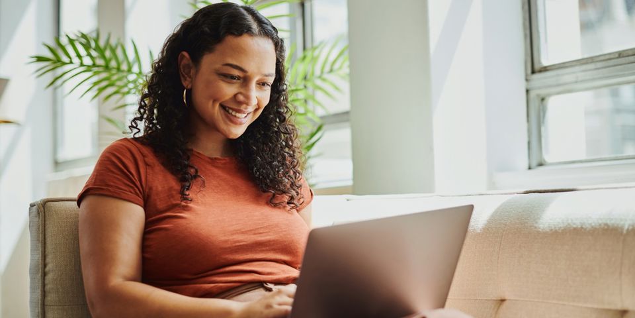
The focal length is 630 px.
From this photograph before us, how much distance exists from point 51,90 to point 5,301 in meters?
1.46

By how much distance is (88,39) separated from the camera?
2.35 meters

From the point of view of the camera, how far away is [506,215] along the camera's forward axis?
4.05 feet

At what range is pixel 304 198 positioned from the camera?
5.17 feet

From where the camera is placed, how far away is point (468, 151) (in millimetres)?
1926

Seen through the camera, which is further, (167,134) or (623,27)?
(623,27)

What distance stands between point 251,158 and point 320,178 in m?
1.58

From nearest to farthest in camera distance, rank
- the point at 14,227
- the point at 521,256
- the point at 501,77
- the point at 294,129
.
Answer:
the point at 521,256
the point at 294,129
the point at 501,77
the point at 14,227

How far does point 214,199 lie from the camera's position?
136cm

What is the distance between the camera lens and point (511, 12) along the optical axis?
2.09 meters

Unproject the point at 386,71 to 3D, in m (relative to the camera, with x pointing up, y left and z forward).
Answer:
(0.28, -0.22, 2.03)

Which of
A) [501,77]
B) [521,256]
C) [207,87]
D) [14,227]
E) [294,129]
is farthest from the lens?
[14,227]

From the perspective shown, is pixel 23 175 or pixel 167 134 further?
pixel 23 175

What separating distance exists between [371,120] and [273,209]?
751 mm

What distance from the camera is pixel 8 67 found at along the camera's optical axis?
13.3 feet

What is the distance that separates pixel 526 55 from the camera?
210cm

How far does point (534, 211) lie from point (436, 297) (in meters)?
0.29

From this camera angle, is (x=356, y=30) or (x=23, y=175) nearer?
(x=356, y=30)

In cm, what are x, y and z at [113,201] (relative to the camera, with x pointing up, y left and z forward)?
(-8, 39, 120)

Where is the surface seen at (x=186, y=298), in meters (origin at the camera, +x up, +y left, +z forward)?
(-0.25, 0.23, 1.12)

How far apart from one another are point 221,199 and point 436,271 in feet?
1.76

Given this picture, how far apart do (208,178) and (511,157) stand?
105 centimetres

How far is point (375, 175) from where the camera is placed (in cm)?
207
